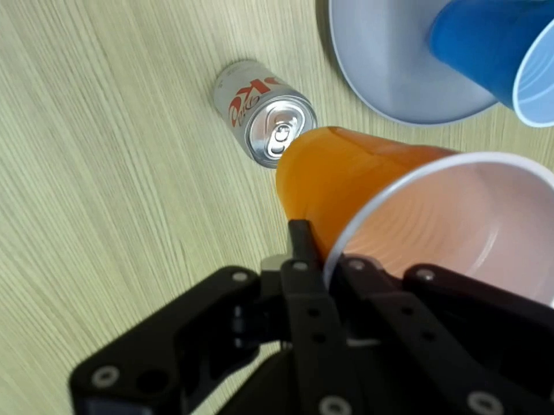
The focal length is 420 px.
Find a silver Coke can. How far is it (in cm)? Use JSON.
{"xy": [255, 110], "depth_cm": 28.3}
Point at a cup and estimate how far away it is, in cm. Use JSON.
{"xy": [341, 172], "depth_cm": 15.6}
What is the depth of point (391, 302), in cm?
10.1
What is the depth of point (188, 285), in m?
0.488
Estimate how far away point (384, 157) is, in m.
0.147
